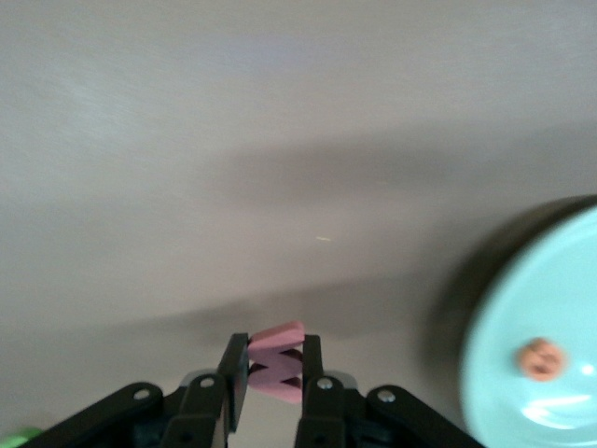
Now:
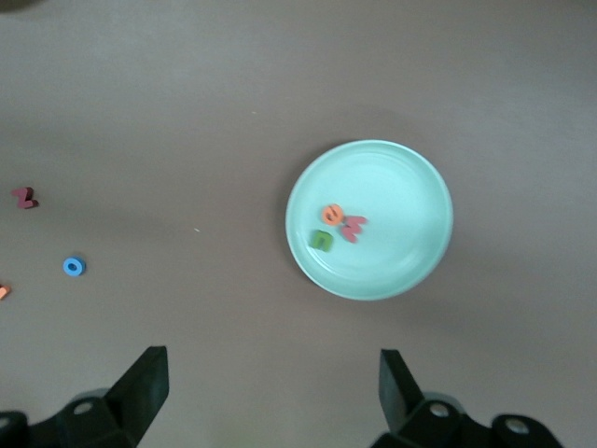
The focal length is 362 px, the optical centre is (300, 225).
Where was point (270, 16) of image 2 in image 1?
[290, 34]
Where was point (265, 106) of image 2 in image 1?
[343, 219]
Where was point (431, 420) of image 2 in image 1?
on the gripper
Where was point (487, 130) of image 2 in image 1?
out of view
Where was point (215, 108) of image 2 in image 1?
[245, 262]
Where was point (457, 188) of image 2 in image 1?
out of view
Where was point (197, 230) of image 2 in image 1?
out of view
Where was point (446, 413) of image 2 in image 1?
on the gripper
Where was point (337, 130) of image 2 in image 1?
[499, 204]
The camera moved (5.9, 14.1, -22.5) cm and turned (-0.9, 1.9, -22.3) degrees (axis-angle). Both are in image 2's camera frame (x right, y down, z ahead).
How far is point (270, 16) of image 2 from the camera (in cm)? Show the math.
Same point in image 1: (290, 34)
Lens distortion: small
Corrected for the turn = (290, 34) rotated by (0.9, -1.9, 22.3) degrees = (353, 35)
Parallax in x = 353 - 270 = 83 px
Pixels from centre = 353 - 300 = 53 px
Depth = (focal length * move right - pixels from centre * move ahead) / parallax = (362 * 5.9 - 53 * (-22.5)) / 83 = (2135.8 - (-1192.5)) / 83 = 3328.3 / 83 = 40.1 cm
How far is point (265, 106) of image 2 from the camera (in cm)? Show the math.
Same point in image 1: (343, 219)
Lens distortion: small
Corrected for the turn = (343, 219) rotated by (0.9, -1.9, 22.3) degrees = (331, 228)
Parallax in y = 228 - 106 = 122 px
Pixels from centre = 228 - 225 = 3 px
Depth = (focal length * move down - pixels from centre * move ahead) / parallax = (362 * 14.1 - 3 * (-22.5)) / 122 = (5104.2 - (-67.5)) / 122 = 5171.7 / 122 = 42.4 cm
